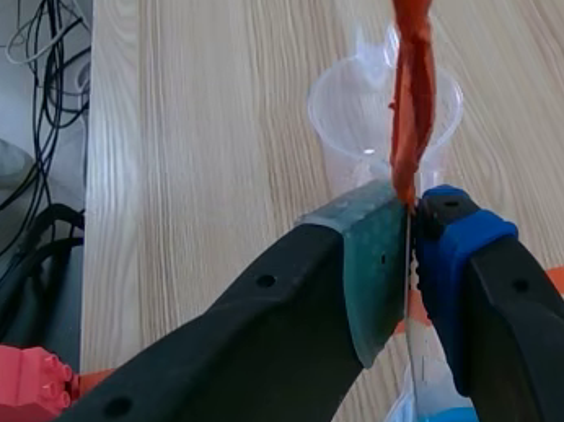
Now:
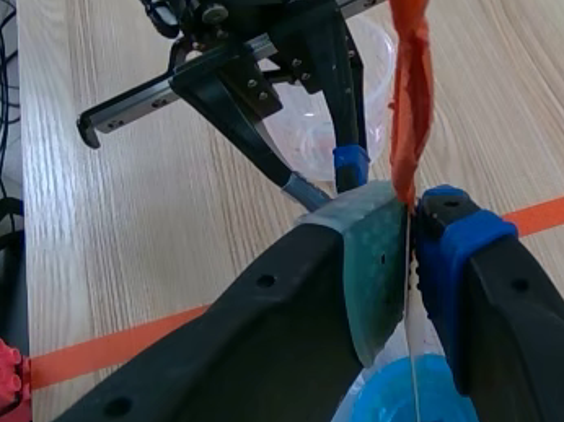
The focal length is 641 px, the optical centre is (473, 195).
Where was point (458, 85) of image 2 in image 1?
[516, 132]
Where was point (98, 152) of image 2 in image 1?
[160, 173]
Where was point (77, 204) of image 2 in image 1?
[136, 223]
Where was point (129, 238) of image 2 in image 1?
[184, 262]
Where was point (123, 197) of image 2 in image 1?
[180, 220]
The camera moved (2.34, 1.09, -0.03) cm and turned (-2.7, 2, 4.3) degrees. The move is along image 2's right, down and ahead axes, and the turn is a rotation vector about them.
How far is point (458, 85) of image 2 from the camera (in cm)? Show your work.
Same point in image 1: (516, 132)
Lens distortion: small
Corrected for the turn = (516, 132) rotated by (2.7, -2, -4.3) degrees = (488, 99)
Disparity in x = 488 − 458 = 30 px
Pixels from centre = 488 − 473 = 15 px
Depth = (focal length × move right − pixels from centre × move ahead) ÷ disparity = (641 × 2.34 − 15 × (-0.03)) ÷ 30 = (1499.94 − (-0.45)) ÷ 30 = 1500.39 ÷ 30 = 50.0 cm
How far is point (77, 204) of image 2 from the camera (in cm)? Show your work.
Same point in image 1: (136, 223)
Lens distortion: too large to triangulate
Estimated depth ≈ 43.6 cm
